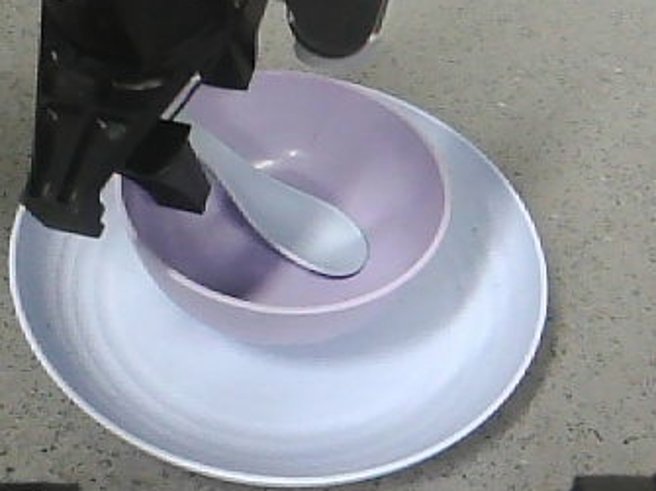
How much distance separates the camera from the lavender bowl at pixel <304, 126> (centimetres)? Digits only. 44.7
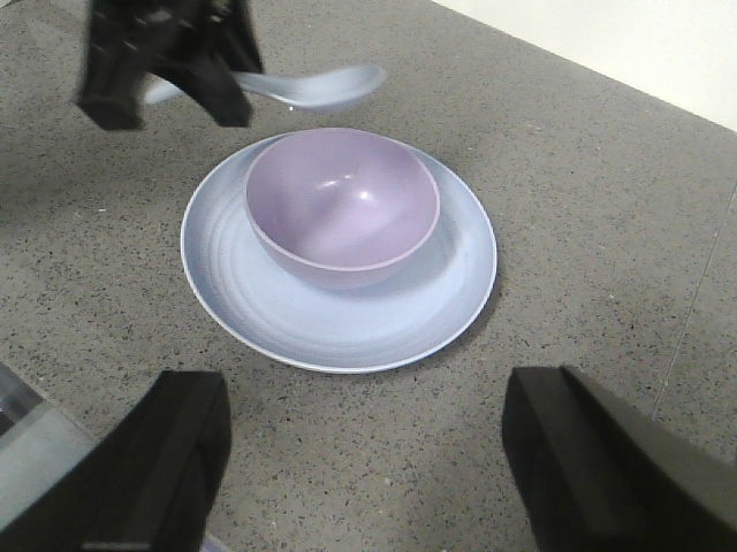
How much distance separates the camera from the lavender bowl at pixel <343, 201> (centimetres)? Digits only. 44.0
